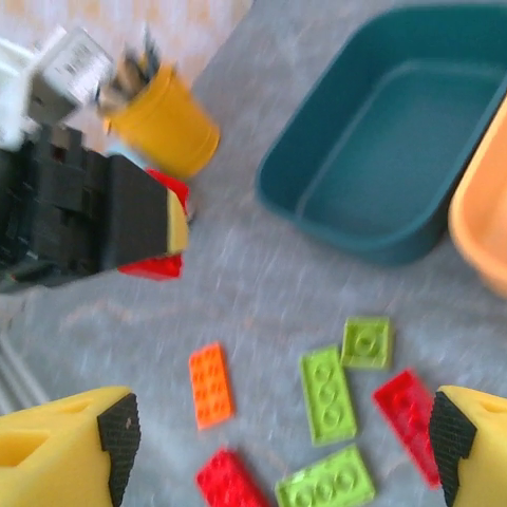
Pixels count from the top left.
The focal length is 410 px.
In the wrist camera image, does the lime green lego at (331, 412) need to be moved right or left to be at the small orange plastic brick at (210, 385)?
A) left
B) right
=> A)
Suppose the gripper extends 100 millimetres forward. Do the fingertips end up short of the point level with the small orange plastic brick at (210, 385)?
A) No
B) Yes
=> B)
